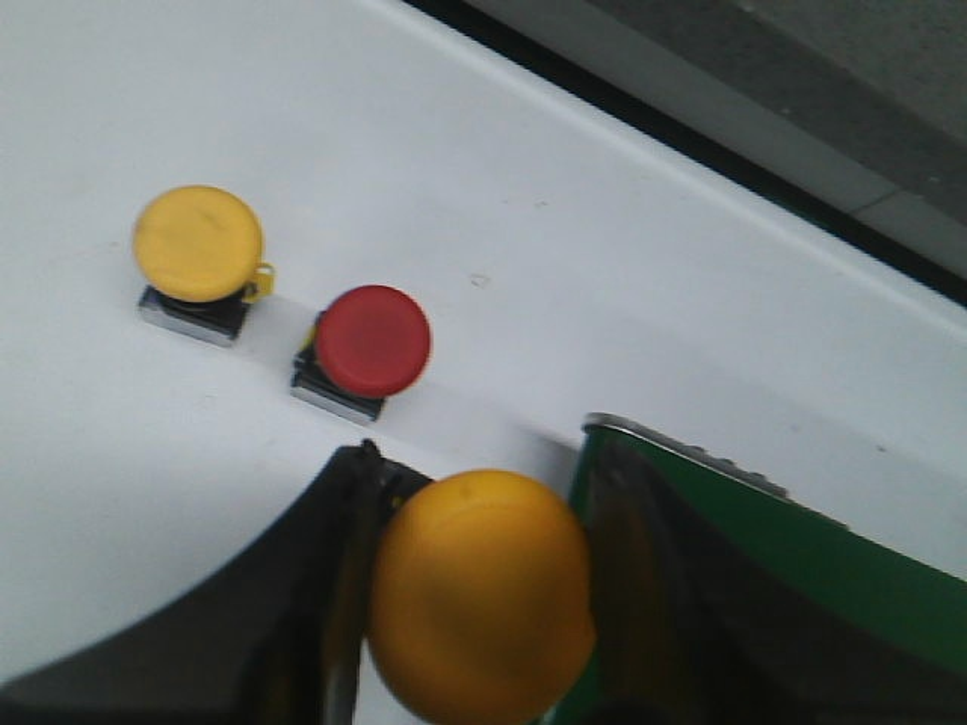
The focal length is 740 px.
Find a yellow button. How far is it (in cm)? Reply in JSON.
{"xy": [197, 234], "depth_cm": 23.2}
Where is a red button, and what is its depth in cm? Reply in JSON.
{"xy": [373, 331], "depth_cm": 24.3}
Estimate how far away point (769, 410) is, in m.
0.37
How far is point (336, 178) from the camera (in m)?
0.33
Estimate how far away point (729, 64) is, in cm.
33.2
